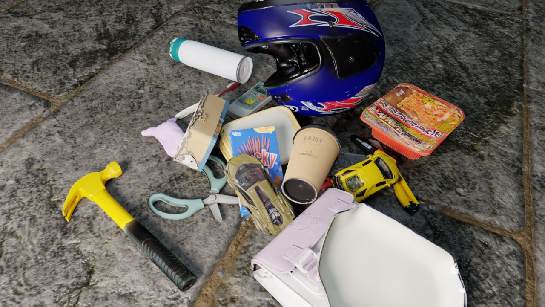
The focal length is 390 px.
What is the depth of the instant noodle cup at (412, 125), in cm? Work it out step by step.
Edges: (378, 99), (444, 139)
Real size parallel to the image plane ~ 16.6 cm
Size in pixels = sqrt((444 - 378)**2 + (139 - 99)**2) = 77 px
Depth = focal length * real size / size in pixels = 390 * 16.6 / 77 = 84.1 cm
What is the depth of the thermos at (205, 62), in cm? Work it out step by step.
Edges: (169, 48), (251, 72)
Real size parallel to the image plane ~ 21.7 cm
Size in pixels = sqrt((251 - 169)**2 + (72 - 48)**2) = 85 px
Depth = focal length * real size / size in pixels = 390 * 21.7 / 85 = 99.6 cm
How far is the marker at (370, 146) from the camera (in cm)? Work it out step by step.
Edges: (350, 137), (386, 154)
Real size parallel to the image plane ~ 8.4 cm
Size in pixels = sqrt((386 - 350)**2 + (154 - 137)**2) = 40 px
Depth = focal length * real size / size in pixels = 390 * 8.4 / 40 = 81.9 cm
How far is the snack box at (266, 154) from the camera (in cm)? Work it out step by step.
Edges: (274, 126), (274, 181)
Real size parallel to the image plane ~ 10.0 cm
Size in pixels = 181 - 126 = 55 px
Depth = focal length * real size / size in pixels = 390 * 10.0 / 55 = 70.9 cm
